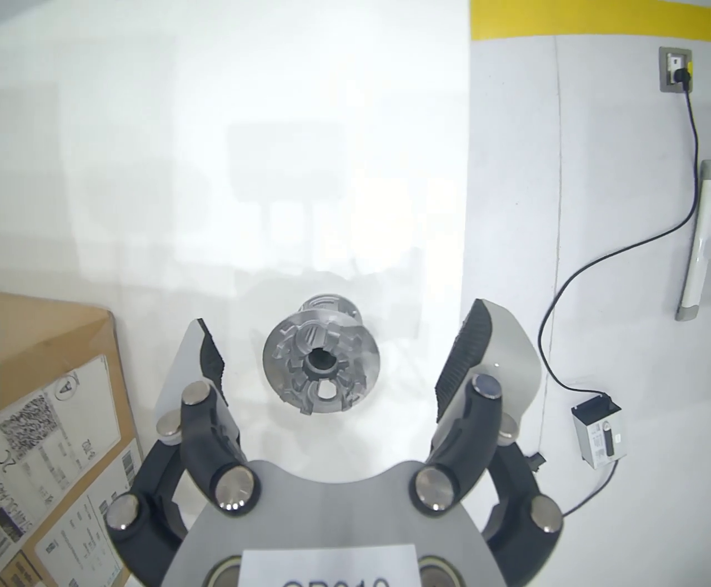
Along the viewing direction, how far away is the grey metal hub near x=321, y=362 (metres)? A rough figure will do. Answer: It's 0.13 metres away.
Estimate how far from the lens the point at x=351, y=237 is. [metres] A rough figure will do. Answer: Depth: 0.16 metres.
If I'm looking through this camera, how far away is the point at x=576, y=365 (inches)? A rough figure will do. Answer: Estimated at 31 inches.
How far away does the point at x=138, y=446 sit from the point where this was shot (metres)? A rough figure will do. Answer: 0.22 metres.
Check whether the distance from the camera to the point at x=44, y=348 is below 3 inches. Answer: nope
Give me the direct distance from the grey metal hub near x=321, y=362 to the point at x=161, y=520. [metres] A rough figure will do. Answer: About 0.07 metres.
